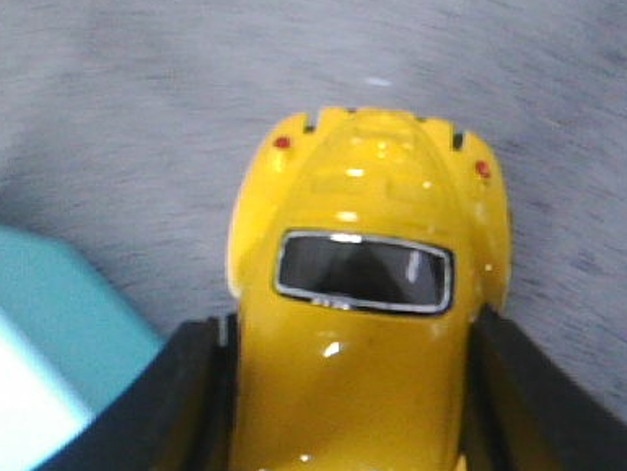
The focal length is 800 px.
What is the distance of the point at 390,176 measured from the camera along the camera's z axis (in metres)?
0.118

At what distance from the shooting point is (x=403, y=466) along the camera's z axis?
114 millimetres

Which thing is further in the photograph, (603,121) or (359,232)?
(603,121)

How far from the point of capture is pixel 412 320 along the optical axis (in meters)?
0.113

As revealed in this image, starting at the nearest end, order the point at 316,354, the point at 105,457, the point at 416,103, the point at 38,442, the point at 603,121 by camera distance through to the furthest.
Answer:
the point at 105,457
the point at 316,354
the point at 603,121
the point at 416,103
the point at 38,442

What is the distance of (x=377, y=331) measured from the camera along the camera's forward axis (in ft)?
0.368

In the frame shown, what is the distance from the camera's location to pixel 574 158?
0.298 meters

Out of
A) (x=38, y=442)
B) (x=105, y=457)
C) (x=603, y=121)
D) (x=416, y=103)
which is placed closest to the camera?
(x=105, y=457)

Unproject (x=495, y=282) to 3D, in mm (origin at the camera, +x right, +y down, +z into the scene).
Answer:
(29, 7, 126)

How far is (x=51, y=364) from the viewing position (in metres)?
0.267

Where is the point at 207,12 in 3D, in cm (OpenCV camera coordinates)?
(-4.9, -10.3, 36.7)

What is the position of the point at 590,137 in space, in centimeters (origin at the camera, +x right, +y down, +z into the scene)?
(10.4, -3.7, 29.7)

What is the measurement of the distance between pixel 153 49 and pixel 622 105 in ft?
0.696

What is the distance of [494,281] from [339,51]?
9.12 inches

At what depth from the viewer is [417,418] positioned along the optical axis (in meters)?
0.114

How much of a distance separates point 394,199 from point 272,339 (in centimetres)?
2.7

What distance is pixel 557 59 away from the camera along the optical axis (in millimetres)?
304

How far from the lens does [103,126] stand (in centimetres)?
38.3

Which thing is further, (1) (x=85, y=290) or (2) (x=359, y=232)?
(1) (x=85, y=290)

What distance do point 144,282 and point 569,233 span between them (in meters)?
0.187

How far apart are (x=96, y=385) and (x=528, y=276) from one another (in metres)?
0.160

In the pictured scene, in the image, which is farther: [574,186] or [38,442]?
[38,442]

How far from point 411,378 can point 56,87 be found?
32.9cm
